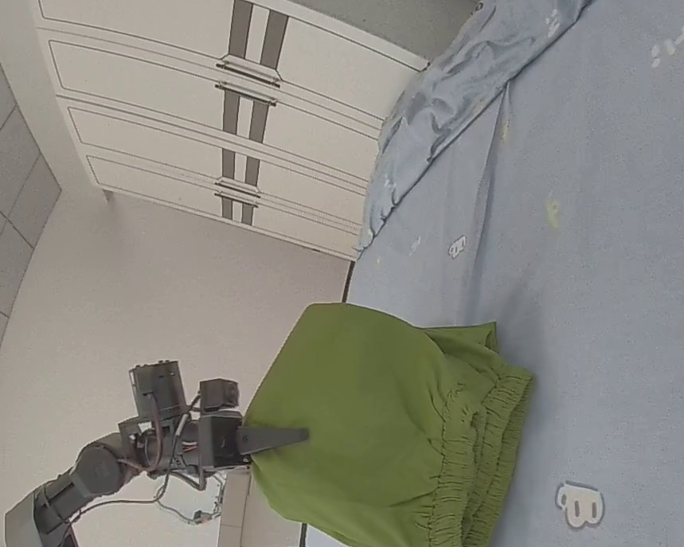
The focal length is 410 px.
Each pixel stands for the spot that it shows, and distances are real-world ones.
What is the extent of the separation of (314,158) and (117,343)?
2117 mm

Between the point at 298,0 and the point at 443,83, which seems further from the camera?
the point at 298,0

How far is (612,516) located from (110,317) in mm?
3420

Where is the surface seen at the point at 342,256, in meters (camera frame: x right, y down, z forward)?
(0.003, -0.107, 2.734)

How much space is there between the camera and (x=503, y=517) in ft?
1.014

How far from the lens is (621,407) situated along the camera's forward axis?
0.227 meters

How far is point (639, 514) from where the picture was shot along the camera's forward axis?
0.591ft

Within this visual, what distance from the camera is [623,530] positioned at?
0.187 m

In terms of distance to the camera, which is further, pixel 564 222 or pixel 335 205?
pixel 335 205

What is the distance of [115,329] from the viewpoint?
3026mm

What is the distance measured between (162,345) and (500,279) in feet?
9.382

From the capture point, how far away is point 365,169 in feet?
6.201

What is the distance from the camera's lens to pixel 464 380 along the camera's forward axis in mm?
348

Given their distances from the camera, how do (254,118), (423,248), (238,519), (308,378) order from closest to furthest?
1. (308,378)
2. (423,248)
3. (254,118)
4. (238,519)

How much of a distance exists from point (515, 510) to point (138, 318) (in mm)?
3039

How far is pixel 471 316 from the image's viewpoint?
494 millimetres

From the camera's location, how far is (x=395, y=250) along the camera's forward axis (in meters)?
1.000

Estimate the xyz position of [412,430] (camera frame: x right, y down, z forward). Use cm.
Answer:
(5.9, 14.2, 35.8)

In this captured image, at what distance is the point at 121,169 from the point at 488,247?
236.7 cm

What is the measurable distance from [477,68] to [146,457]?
768 mm

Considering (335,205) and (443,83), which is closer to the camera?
(443,83)

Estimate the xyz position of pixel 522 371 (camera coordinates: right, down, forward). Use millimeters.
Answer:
(159, 86, 337)

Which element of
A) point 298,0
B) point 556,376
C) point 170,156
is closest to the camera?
point 556,376
